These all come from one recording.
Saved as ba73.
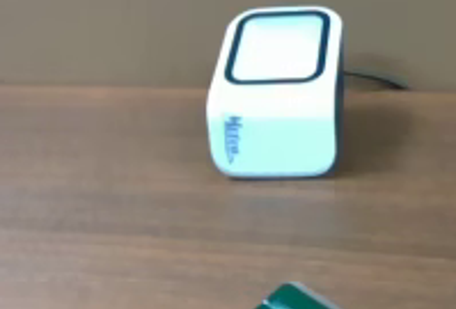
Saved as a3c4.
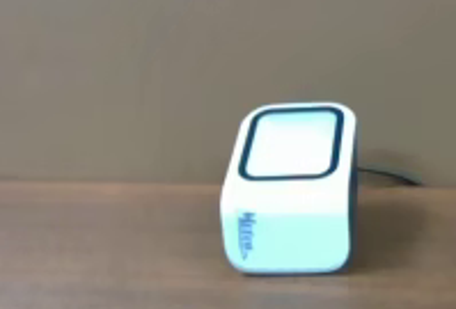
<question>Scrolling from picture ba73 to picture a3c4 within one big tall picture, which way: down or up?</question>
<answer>Up</answer>
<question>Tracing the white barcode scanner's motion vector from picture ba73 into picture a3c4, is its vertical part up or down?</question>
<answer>Down</answer>
